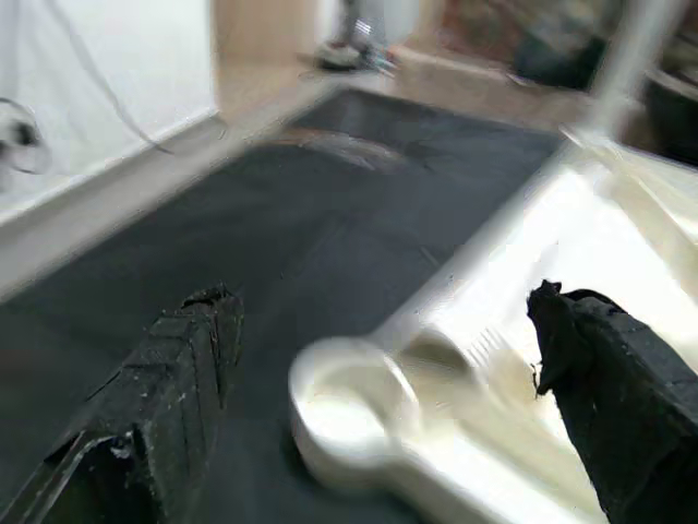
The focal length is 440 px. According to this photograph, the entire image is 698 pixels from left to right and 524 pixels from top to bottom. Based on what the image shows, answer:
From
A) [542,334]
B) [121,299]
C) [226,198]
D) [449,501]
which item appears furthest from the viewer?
[226,198]

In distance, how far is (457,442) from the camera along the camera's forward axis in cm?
20.5

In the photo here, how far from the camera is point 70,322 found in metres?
0.27

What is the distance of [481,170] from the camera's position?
502mm

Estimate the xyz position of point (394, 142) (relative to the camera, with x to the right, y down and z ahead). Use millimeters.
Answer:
(55, -137, 536)

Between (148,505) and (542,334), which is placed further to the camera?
(542,334)

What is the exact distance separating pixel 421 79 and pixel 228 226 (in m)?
0.69

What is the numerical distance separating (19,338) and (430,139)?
0.47m

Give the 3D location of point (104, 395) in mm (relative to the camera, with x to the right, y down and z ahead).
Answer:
(-35, 20, 63)

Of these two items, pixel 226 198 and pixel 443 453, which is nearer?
pixel 443 453

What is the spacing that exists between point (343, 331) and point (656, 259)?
0.28m

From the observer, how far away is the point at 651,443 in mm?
64

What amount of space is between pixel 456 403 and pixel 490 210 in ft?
0.84

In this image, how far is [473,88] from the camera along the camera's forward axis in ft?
2.91

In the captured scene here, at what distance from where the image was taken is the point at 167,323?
0.08 m

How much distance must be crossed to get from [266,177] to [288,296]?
167 millimetres

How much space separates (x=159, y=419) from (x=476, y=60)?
3.174ft

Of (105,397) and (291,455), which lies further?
(291,455)

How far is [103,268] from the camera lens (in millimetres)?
307

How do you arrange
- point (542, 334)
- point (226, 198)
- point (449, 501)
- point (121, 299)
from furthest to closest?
point (226, 198), point (121, 299), point (449, 501), point (542, 334)

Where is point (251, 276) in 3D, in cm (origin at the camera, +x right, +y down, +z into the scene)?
(-7.0, 1.5, 31.8)

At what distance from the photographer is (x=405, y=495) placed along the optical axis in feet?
0.68

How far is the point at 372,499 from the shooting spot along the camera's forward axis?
8.16 inches
